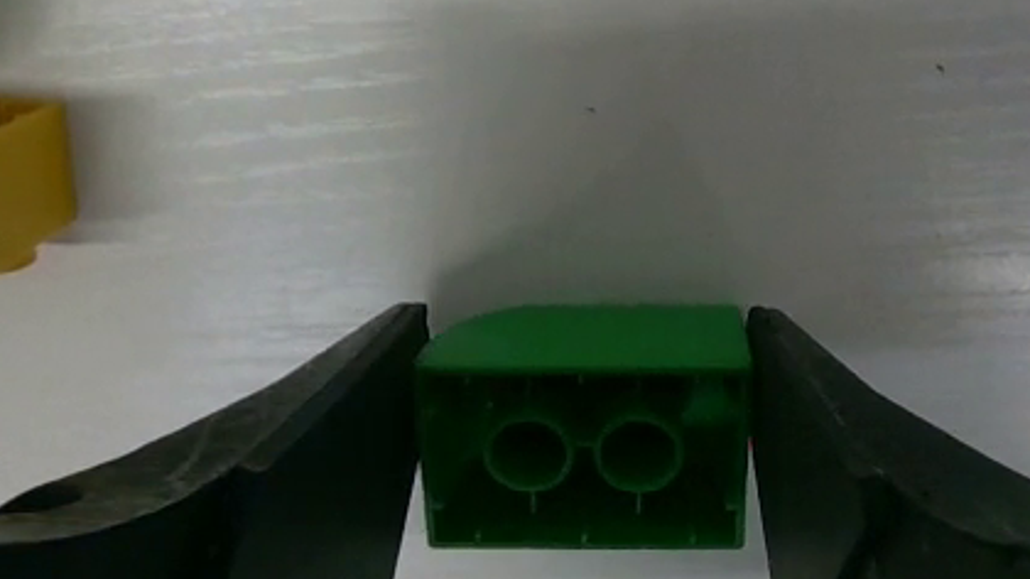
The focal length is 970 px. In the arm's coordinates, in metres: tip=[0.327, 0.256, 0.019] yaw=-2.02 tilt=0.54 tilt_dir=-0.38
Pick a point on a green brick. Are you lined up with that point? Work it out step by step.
Green brick: at (577, 425)
Where the gripper would land: (584, 332)
Error right in the image ≈ 0.001 m
Error up in the image ≈ -0.004 m
Image right, in the arm's axes = (cos(yaw), sin(yaw)) = (cos(-2.02), sin(-2.02)) = (-0.434, -0.901)
Image up, in the arm's axes = (-sin(yaw), cos(yaw)) = (0.901, -0.434)
Move = error right · image right + error up · image up = 0.001 · (-0.434, -0.901) + (-0.004) · (0.901, -0.434) = (-0.004, 0.001) m
Target = tip + move = (0.327, 0.256) + (-0.004, 0.001) = (0.323, 0.257) m
Length of the move = √((-0.004)² + 0.001²) = 0.004 m
Lined up (within 0.02 m)? 0.004 < 0.02, so yes
